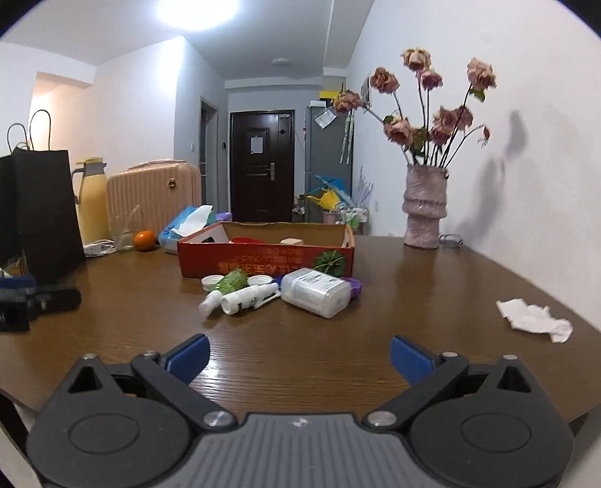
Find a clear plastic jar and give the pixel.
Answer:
(313,291)

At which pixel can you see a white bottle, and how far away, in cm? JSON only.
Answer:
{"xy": [244, 296], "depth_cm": 39.1}

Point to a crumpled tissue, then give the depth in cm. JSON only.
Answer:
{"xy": [533, 315], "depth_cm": 34.7}

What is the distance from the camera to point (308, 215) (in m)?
3.448

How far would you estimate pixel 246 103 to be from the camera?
435.0 cm

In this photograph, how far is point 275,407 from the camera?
8.90 inches

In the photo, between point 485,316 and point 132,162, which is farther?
point 132,162

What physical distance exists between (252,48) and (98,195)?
3.412m

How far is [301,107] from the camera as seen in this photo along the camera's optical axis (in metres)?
4.394

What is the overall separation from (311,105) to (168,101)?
1.660 meters

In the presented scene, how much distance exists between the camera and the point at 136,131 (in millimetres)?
2475

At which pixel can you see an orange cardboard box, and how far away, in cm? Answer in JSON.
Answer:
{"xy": [262, 258], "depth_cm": 48.7}

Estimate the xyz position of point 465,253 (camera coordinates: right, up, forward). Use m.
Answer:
(0.478, 0.050, 0.715)

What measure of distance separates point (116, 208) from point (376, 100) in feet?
6.632

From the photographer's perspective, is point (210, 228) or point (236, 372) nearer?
point (236, 372)

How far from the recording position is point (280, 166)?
4.784 m

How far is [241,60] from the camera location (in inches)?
124.90

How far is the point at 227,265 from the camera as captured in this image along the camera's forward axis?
1.636 feet

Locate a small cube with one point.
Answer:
[291, 241]

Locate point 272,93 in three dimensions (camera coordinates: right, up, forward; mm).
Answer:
(-540, 3193, 4284)

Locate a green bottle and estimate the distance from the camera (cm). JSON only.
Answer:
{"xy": [229, 282], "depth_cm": 42.7}

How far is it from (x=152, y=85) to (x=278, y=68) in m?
2.136

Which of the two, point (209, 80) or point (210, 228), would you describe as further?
point (209, 80)
